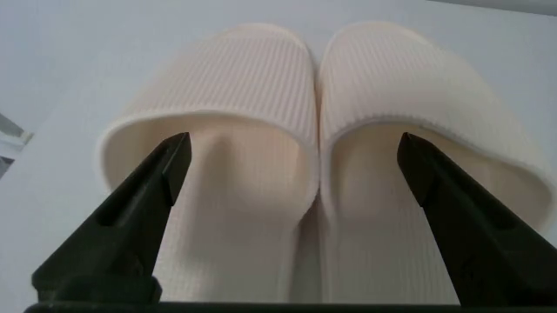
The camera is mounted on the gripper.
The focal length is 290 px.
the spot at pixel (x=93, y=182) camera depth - 18cm
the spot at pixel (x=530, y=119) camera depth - 19cm
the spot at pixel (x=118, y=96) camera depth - 22cm
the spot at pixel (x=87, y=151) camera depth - 19cm
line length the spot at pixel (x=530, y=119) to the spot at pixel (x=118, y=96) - 29cm
